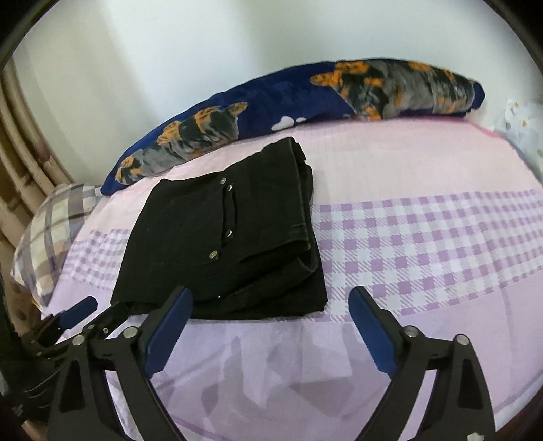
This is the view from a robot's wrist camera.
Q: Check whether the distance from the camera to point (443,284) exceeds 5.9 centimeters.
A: yes
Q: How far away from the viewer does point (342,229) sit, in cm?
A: 22 centimeters
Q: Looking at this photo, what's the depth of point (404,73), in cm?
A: 26 centimeters
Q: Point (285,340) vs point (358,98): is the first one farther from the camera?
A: no
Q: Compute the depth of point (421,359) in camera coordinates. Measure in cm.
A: 5 centimeters
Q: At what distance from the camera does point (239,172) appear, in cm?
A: 25 centimeters
